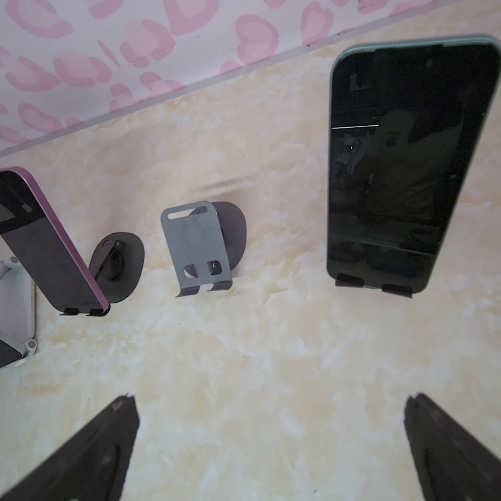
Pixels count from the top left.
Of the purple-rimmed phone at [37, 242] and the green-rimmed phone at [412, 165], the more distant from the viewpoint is the purple-rimmed phone.
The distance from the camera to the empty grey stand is 0.28 meters.
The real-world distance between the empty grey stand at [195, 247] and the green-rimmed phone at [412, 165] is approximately 0.20 meters.
